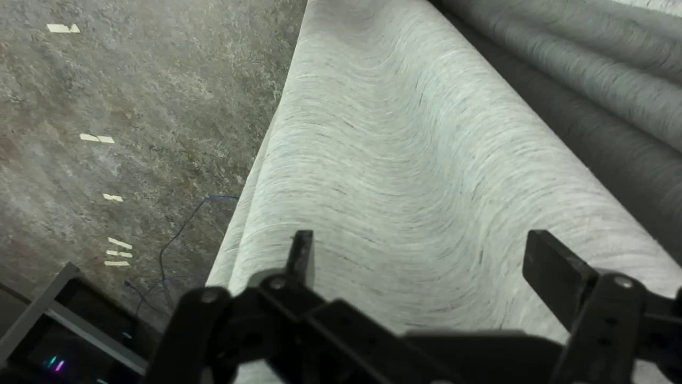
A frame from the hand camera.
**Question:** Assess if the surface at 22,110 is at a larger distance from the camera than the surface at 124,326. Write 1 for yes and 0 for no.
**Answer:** 0

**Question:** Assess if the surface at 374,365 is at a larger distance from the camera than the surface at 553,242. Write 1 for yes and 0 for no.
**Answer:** 0

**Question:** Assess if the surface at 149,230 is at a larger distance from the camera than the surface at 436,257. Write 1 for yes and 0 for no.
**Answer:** 1

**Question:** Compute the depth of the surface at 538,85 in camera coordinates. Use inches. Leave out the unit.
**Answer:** 21.4

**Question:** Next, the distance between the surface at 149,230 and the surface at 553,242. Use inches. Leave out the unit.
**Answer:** 82.0

